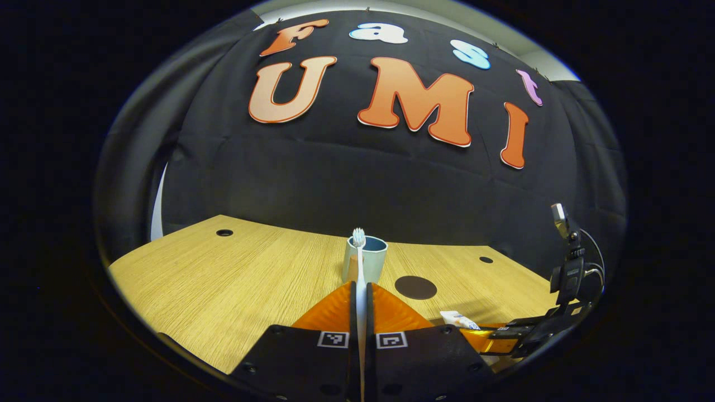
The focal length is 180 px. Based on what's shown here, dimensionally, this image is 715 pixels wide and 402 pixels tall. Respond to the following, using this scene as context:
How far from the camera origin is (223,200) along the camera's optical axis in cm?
59.1

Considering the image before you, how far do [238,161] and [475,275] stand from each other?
0.939m

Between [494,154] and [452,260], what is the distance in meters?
0.480

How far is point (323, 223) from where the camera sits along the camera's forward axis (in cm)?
61.9

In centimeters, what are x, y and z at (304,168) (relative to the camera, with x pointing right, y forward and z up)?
(-17.6, 55.7, 13.5)

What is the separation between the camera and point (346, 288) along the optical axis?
0.385 ft

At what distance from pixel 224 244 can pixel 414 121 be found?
740mm

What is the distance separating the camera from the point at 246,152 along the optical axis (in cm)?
53.8

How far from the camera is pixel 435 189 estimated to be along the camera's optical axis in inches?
22.43

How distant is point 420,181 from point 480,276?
0.411 meters

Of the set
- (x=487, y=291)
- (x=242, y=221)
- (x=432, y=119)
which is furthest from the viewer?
(x=242, y=221)

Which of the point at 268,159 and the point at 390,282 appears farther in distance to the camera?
the point at 268,159

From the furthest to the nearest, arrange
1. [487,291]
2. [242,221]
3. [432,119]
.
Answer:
[242,221] → [432,119] → [487,291]

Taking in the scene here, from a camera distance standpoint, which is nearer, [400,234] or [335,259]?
[335,259]

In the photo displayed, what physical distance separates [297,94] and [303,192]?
15.53 inches

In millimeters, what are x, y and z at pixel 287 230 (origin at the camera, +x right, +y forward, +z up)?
(-264, 621, -107)

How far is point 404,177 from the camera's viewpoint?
55.9 centimetres

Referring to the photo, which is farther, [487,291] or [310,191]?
[310,191]

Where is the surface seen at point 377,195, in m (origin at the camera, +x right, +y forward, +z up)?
(0.064, 0.582, 0.037)

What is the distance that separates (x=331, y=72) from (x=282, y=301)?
749 mm

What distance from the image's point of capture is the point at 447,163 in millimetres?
538

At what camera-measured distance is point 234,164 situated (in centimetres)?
55.0

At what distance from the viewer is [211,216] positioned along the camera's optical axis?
0.610m
